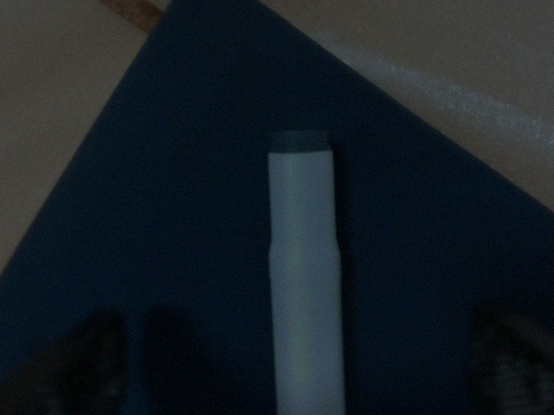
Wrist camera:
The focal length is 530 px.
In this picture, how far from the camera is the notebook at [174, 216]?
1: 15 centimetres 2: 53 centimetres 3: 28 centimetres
1
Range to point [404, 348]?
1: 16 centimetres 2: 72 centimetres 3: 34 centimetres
1
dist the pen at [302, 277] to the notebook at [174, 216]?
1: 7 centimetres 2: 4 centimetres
2
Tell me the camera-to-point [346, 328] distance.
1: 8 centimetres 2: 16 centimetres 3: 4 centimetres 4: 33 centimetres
2
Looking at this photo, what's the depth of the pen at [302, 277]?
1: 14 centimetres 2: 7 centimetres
1
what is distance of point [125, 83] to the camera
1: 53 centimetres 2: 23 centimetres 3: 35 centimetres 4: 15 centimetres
4
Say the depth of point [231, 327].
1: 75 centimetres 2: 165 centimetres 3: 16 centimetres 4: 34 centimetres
3
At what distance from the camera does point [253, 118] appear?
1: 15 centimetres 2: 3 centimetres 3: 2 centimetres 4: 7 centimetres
1
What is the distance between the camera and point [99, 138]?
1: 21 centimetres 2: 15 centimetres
2
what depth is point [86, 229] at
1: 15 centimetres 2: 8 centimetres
1
